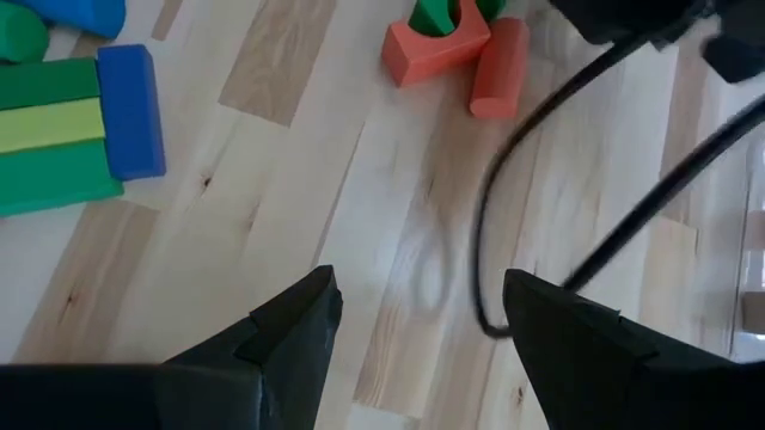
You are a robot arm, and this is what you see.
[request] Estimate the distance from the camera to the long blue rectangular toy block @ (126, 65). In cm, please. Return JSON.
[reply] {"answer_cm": 21.6}
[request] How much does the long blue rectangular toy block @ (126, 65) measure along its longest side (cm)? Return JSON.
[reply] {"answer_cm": 7.6}
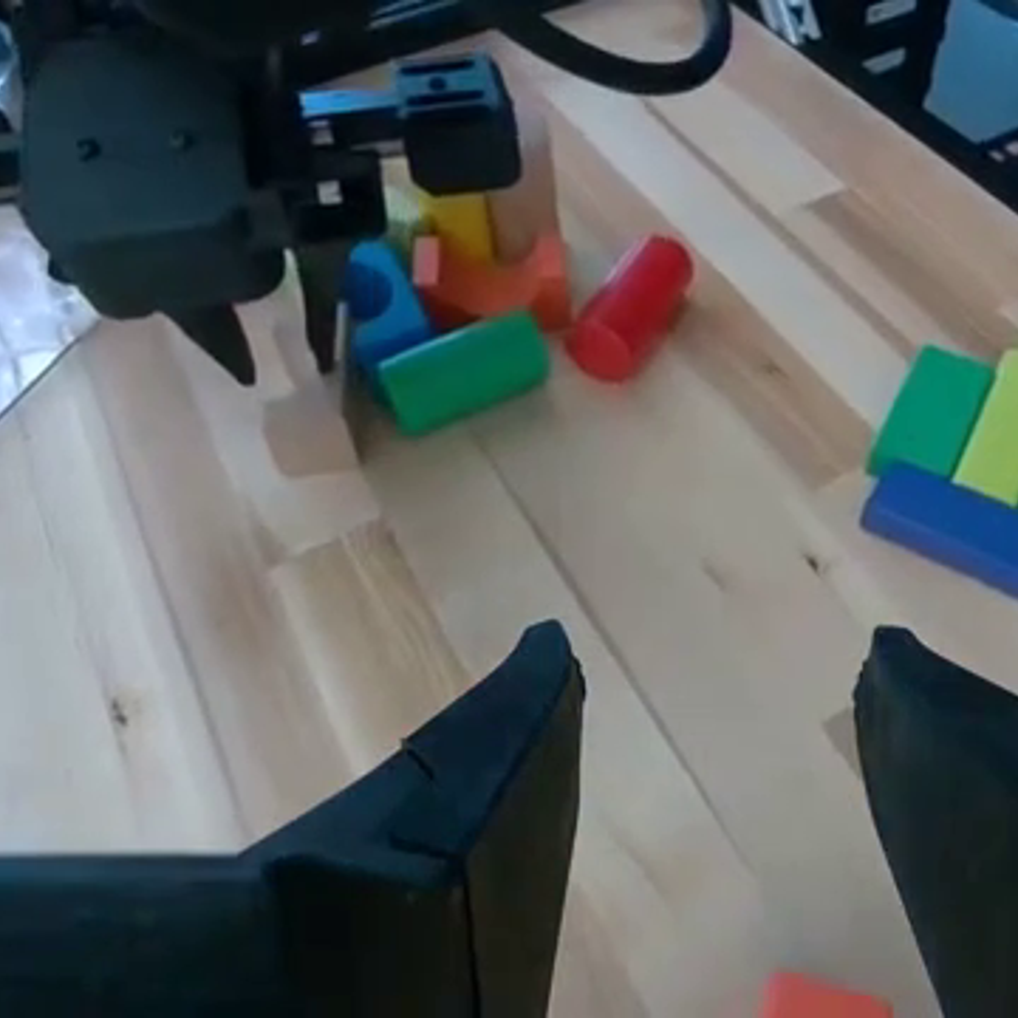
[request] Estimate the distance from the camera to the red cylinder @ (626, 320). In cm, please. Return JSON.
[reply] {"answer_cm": 35.5}
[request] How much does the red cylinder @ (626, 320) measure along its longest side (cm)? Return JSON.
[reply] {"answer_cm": 6.6}
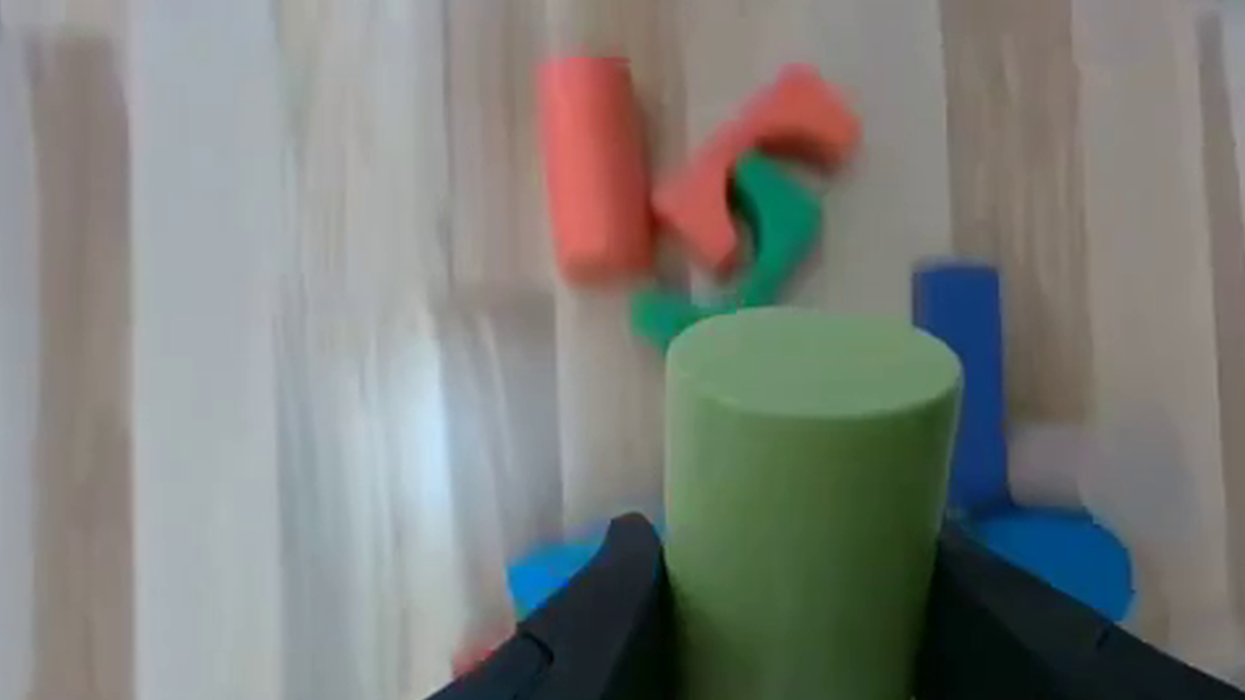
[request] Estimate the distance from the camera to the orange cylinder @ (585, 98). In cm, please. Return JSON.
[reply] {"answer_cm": 24.7}
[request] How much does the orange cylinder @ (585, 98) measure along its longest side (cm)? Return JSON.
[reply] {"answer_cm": 6.5}
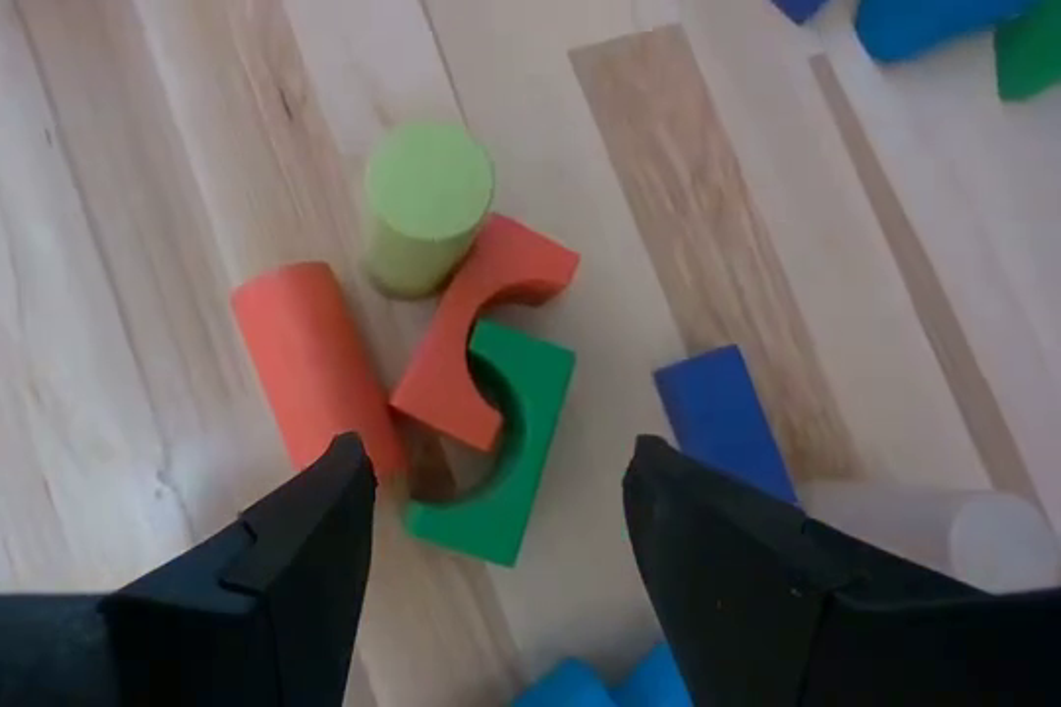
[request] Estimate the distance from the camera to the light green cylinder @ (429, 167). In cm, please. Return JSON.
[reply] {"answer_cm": 14.4}
